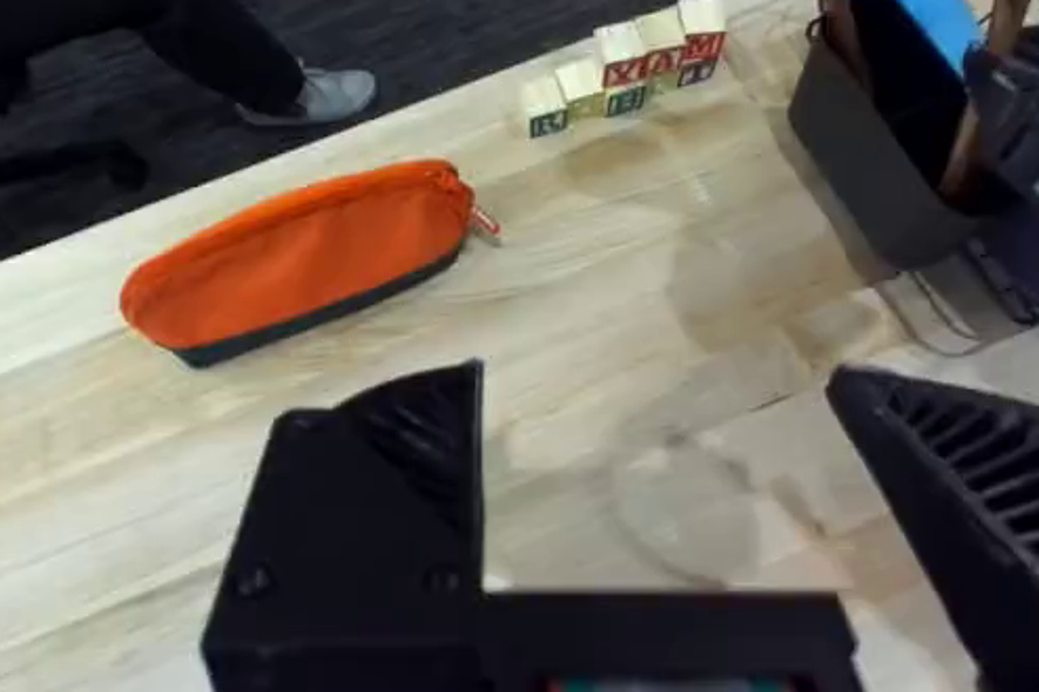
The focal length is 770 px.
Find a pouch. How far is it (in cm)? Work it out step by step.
Position in the image: (345, 240)
Endpoints: (129, 323), (472, 195)
Size in the image = sqrt((472 - 129)**2 + (323 - 195)**2) = 366 px
Actual size ~ 23.2 cm
Depth = focal length * actual size / size in the image = 770 * 23.2 / 366 = 48.8 cm
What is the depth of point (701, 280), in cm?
54.2
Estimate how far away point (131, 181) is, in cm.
155.5
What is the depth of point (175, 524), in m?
0.506
